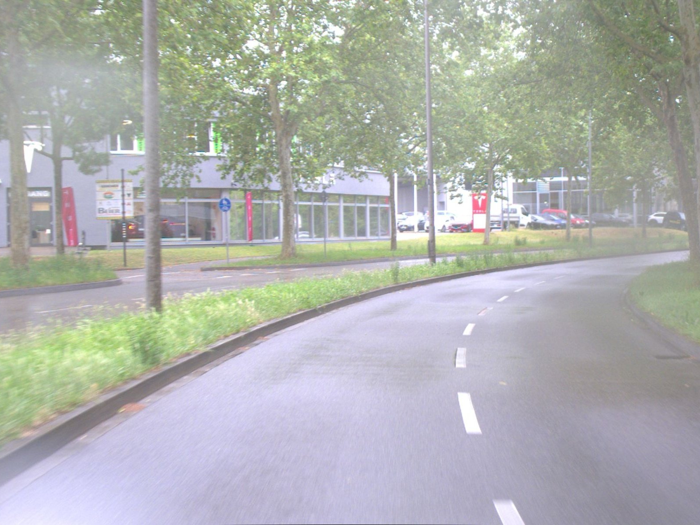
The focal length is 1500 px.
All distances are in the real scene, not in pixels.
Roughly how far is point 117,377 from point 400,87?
6070cm

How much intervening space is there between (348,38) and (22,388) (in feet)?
197

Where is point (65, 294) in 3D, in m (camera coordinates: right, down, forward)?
(-6.81, 0.76, 35.88)

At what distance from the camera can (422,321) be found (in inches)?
1074

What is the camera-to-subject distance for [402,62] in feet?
210

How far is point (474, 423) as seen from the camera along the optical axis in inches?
499

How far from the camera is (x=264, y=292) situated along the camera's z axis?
1058 inches

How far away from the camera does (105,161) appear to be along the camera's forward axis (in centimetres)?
6411

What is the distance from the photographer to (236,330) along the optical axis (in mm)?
20050

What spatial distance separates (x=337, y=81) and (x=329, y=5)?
9695 millimetres

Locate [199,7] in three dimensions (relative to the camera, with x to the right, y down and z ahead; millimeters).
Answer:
(-4326, -7263, 42933)

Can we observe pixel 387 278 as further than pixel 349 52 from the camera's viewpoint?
No

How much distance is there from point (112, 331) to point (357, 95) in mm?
54055

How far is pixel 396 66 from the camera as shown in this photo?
67.9 m

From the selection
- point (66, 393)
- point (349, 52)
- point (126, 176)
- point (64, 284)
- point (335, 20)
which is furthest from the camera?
point (126, 176)

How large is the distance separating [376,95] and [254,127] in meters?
7.59

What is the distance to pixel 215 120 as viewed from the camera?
6555 centimetres

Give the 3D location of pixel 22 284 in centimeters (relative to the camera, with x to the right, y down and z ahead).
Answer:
(-778, 51, 3560)

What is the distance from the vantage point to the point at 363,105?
2736 inches

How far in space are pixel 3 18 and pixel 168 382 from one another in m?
26.0

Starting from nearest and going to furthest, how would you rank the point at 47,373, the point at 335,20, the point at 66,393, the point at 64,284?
the point at 66,393 < the point at 47,373 < the point at 64,284 < the point at 335,20

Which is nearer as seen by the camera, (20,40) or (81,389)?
(81,389)

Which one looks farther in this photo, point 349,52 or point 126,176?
point 126,176
